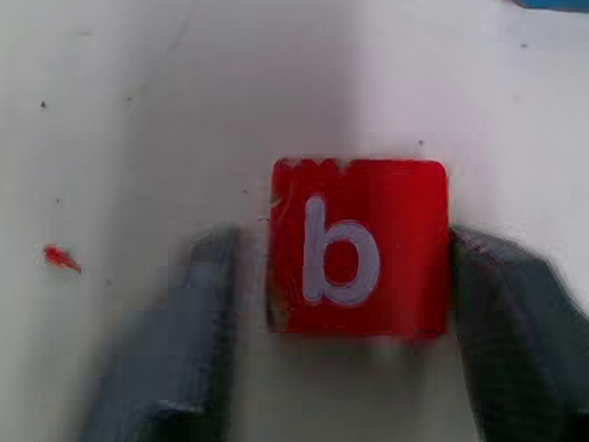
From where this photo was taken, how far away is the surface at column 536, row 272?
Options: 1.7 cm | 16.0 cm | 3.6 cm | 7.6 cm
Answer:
7.6 cm
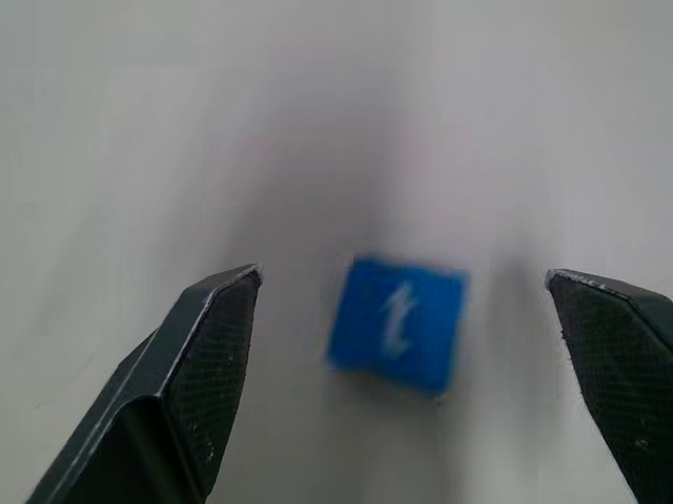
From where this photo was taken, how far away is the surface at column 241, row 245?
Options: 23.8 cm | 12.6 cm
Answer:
12.6 cm
